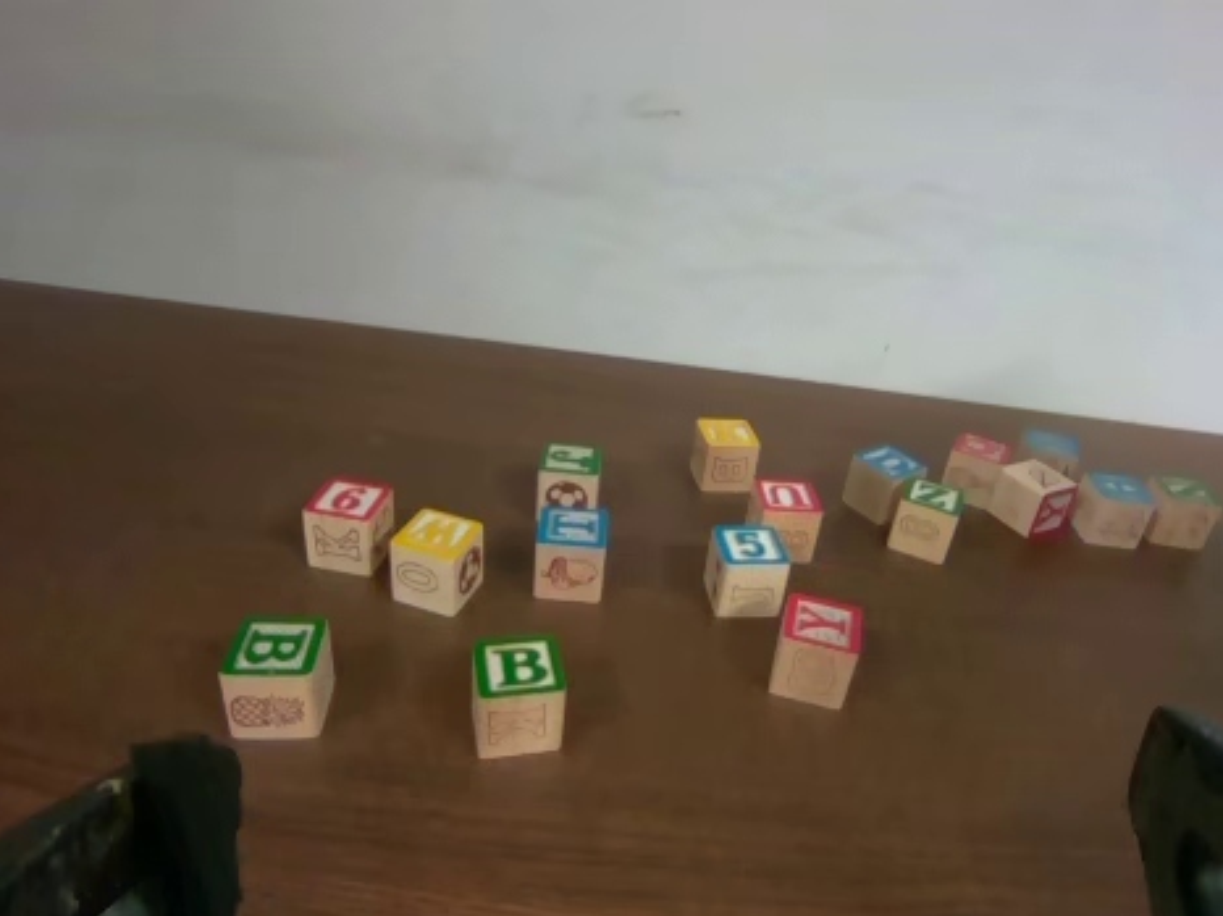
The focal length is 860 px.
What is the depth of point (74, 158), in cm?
57.3
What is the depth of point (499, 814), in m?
0.282
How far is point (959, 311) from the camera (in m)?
0.592
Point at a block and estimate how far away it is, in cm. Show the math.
Position in the image: (276, 670)
Endpoints: (276, 618), (276, 738)
Size in the image = 738 - 618 = 120 px
True size ≈ 4.1 cm
Depth = focal length · true size / size in the image = 860 · 4.1 / 120 = 29.4 cm
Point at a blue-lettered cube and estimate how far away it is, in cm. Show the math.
Position in the image: (568, 528)
Endpoints: (567, 601), (574, 509)
Size in the image = √((574 - 567)² + (601 - 509)²) = 92 px
True size ≈ 4.0 cm
Depth = focal length · true size / size in the image = 860 · 4.0 / 92 = 37.4 cm
